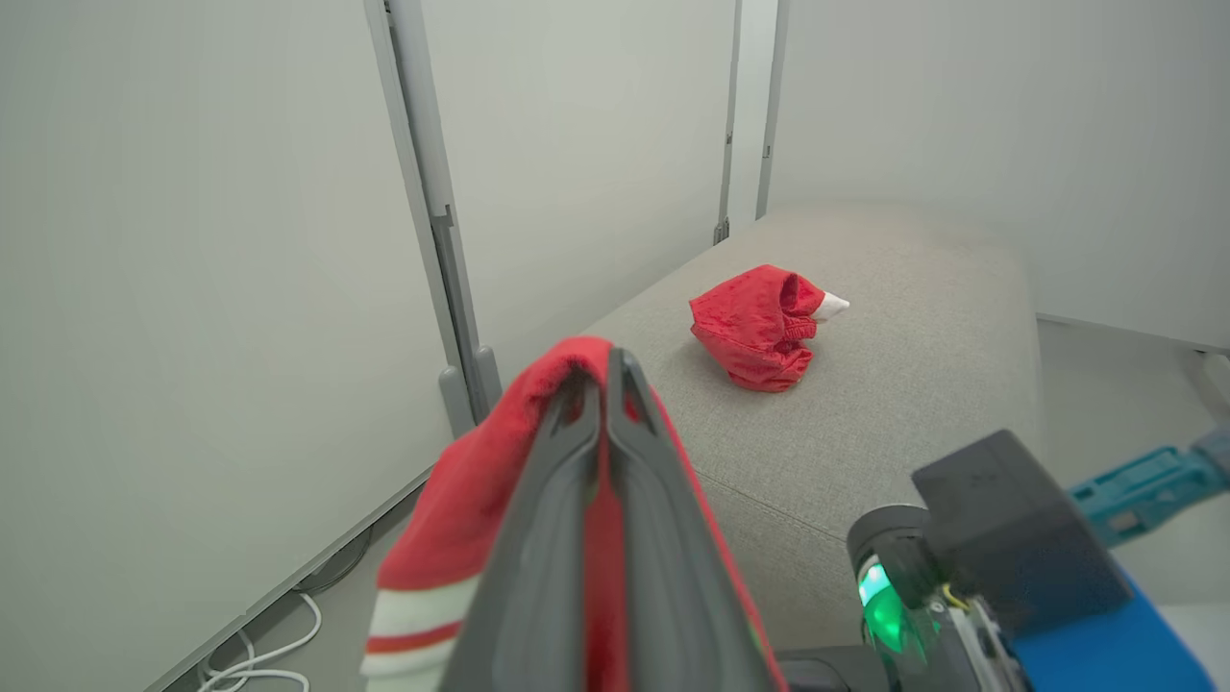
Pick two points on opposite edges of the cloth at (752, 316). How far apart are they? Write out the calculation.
Actual size ≈ 12.4 cm
Edge pixels: (711, 289), (812, 356)
Apparent size = √((812 - 711)² + (356 - 289)²) = 121 px
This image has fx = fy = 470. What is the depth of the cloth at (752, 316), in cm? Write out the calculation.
Depth = focal length · actual size / apparent size = 470 · 12.4 / 121 = 48.2 cm
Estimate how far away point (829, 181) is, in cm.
134.5
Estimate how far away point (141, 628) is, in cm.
49.1
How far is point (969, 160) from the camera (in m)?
1.14
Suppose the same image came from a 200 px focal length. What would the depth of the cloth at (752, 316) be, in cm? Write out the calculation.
Depth = focal length · actual size / apparent size = 200 · 12.4 / 121 = 20.5 cm
